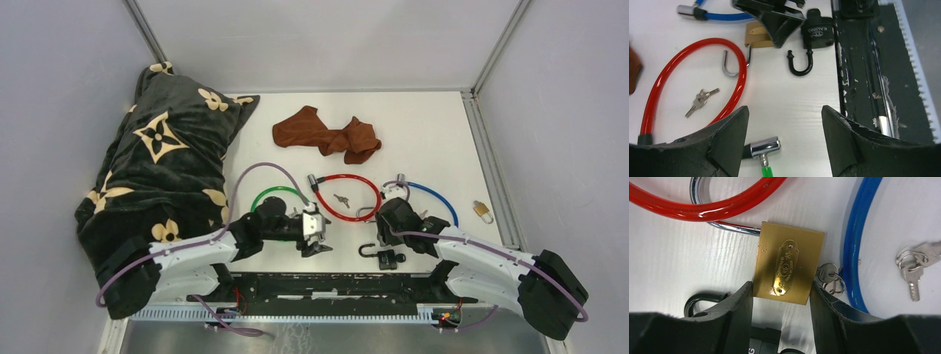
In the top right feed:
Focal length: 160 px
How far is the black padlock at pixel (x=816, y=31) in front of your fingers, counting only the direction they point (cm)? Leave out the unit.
16.5
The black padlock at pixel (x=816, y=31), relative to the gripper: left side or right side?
right
